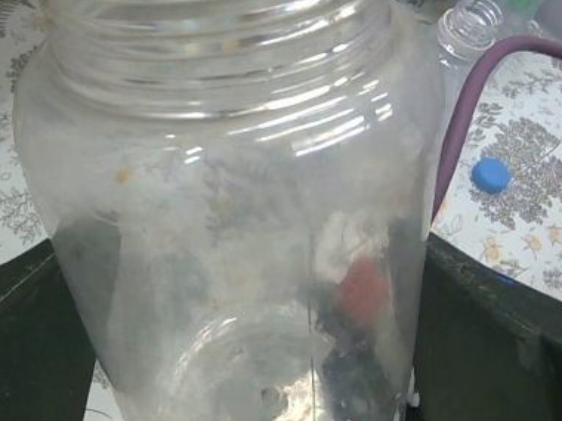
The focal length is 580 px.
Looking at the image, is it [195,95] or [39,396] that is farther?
[39,396]

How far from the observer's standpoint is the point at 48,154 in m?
0.076

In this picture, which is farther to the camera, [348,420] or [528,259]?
[528,259]

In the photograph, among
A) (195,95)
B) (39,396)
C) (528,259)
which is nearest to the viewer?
(195,95)

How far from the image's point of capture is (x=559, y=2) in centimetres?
71.8

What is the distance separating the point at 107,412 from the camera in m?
0.344

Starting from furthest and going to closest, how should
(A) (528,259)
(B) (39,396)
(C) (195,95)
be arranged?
(A) (528,259) > (B) (39,396) > (C) (195,95)

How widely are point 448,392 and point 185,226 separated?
65mm

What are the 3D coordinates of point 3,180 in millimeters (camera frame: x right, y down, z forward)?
(-194, -21, 398)

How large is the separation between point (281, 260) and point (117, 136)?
2.7 centimetres

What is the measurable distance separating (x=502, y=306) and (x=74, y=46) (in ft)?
0.237

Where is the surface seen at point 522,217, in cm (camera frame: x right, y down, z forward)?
(21.3, 0.6, 52.2)

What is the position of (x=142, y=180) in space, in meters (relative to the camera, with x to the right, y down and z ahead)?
(-0.017, -0.004, 0.071)

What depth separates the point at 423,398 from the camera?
127mm

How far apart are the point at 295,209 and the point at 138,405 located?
0.055 metres

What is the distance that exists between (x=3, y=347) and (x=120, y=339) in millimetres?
18

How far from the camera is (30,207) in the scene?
39.4 centimetres

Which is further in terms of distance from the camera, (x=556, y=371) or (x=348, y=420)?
(x=348, y=420)

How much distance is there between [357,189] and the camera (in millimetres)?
77

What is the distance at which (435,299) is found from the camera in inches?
4.64

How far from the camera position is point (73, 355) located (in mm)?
119

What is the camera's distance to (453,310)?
0.107m

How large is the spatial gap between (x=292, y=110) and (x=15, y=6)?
50.1 centimetres
